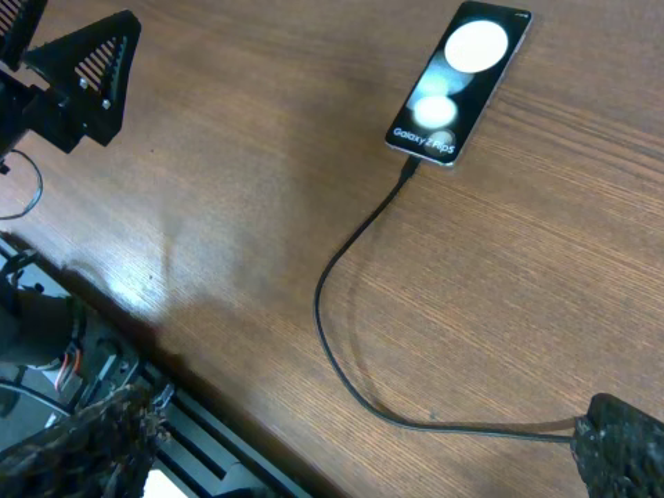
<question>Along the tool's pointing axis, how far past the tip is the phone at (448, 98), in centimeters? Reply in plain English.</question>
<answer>Counting only the direction the gripper points, the phone at (448, 98) is ahead of the jaw tips by 35.3 cm.</answer>
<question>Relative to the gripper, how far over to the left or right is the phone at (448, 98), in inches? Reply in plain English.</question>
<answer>Seen from the wrist camera, the phone at (448, 98) is offset from the fingertips by 2.6 in right.</answer>
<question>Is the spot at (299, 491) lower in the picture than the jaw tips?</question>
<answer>Yes.</answer>
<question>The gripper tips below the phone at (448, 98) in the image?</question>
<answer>Yes.</answer>
